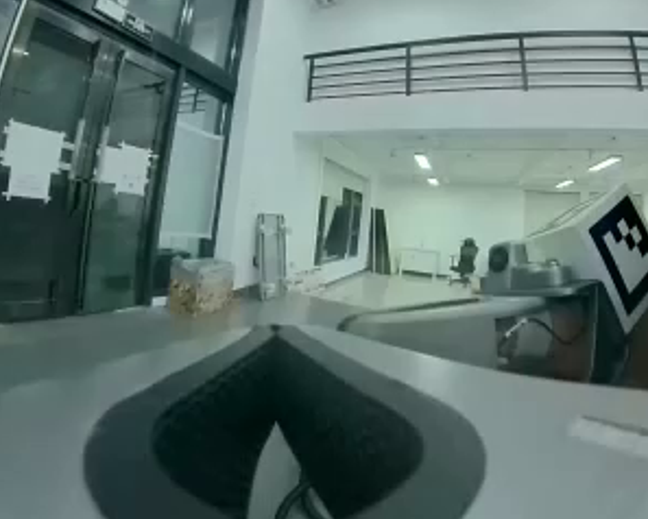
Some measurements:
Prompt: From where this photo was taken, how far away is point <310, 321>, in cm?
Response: Somewhere near 369.0 cm.

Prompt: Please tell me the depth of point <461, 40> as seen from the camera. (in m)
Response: Around 3.675 m.

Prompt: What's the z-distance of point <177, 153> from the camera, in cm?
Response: Depth: 315.5 cm.

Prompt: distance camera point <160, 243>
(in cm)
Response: Roughly 321.4 cm.

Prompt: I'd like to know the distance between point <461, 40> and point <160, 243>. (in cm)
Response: Somewhere around 457.9 cm.

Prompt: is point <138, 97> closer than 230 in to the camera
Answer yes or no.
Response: yes

